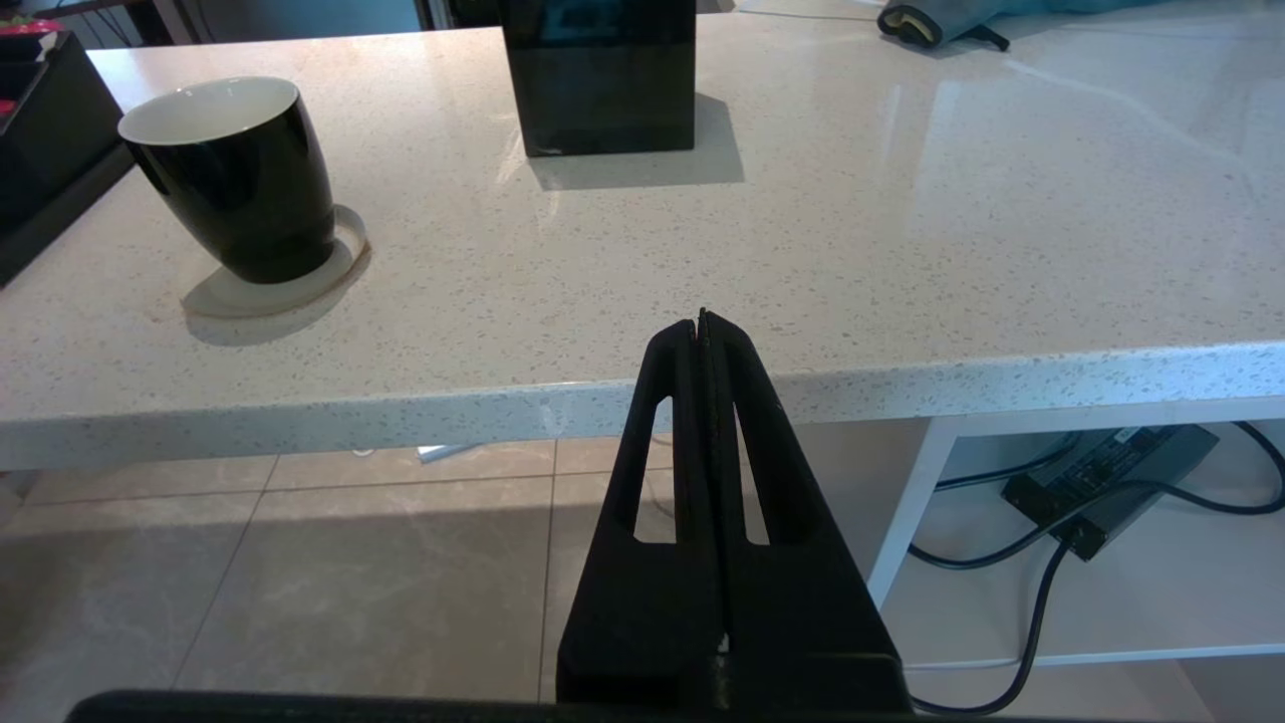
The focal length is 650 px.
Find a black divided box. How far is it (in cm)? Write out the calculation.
Position in the image: (599, 51)
Opposite edges: (512, 78), (694, 78)
Span in pixels = 694 - 512 = 182 px
Actual span ≈ 11.9 cm
Depth = focal length · actual span / span in pixels = 650 · 11.9 / 182 = 42.5 cm
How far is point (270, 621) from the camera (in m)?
1.10
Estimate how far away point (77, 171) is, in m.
0.46
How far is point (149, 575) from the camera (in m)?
1.17
